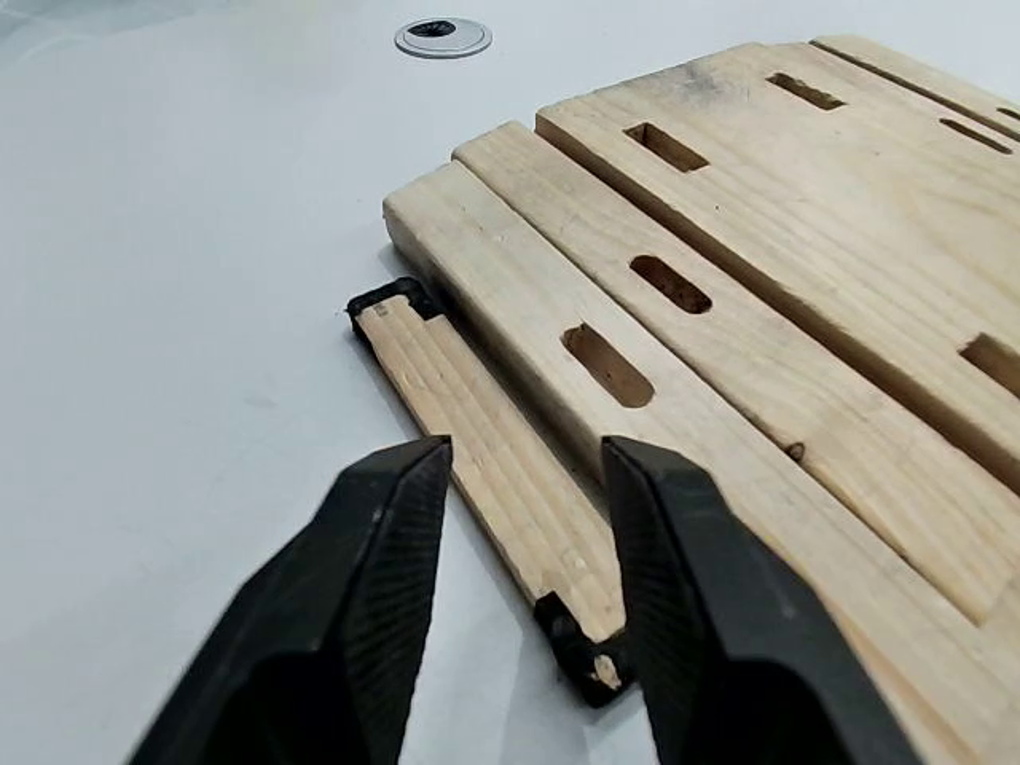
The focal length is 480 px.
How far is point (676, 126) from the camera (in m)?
0.194
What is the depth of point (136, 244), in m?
0.188
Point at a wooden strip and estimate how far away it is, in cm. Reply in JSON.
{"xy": [550, 534], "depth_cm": 11.9}
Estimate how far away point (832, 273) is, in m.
0.148
